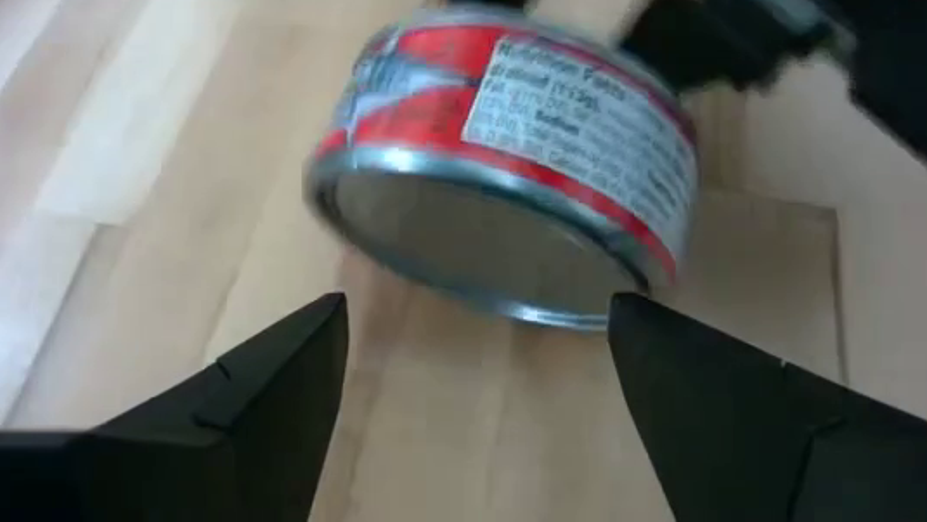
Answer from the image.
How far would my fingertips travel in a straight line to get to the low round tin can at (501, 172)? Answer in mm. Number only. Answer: 30
